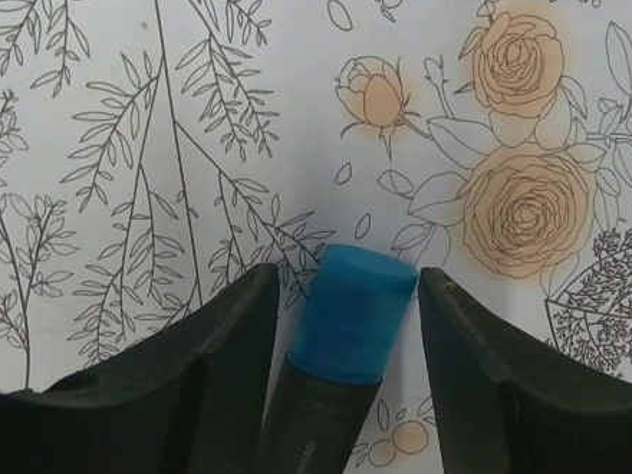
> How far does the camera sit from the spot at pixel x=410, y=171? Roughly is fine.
Its depth is about 15 cm.
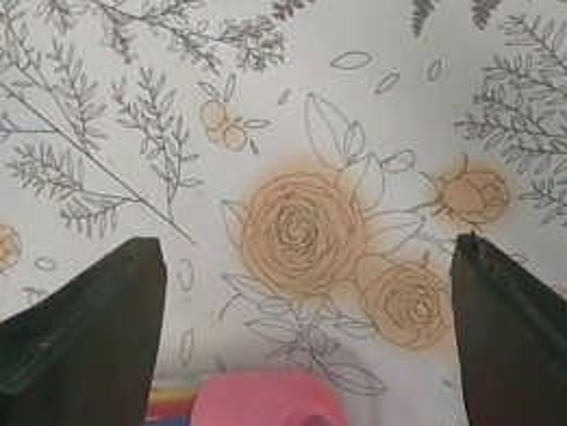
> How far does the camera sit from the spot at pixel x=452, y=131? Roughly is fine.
Its depth is about 25 cm.
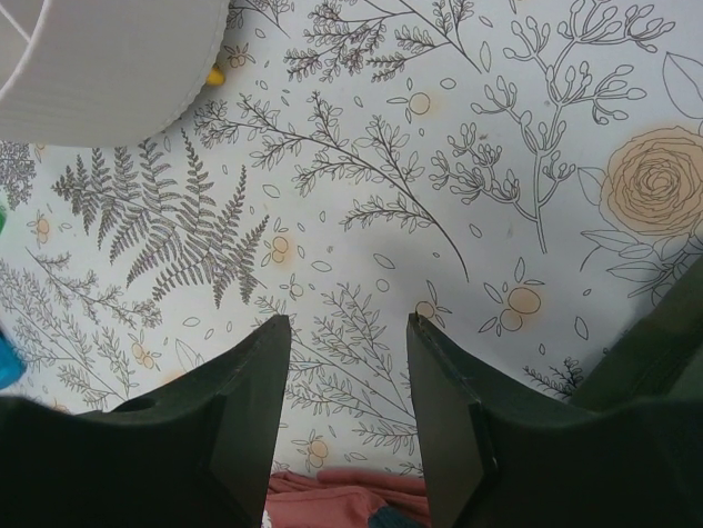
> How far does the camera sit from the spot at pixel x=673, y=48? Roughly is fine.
Its depth is about 15 cm.
